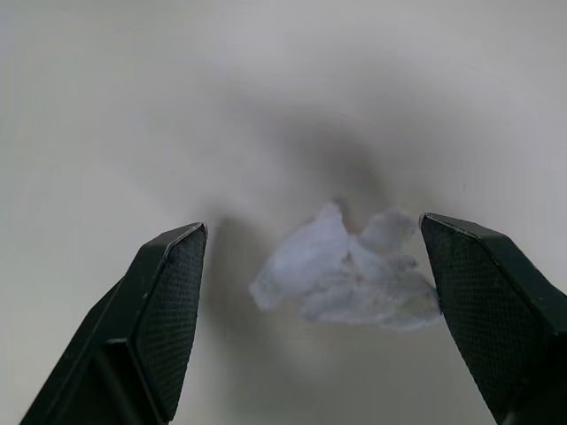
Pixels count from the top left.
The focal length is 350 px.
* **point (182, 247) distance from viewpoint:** 3.2 in
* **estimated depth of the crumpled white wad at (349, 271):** 4.3 in
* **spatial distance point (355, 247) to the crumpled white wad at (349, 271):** 0.3 in
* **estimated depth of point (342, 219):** 4.7 in
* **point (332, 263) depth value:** 4.4 in
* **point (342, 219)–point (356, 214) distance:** 0.2 in
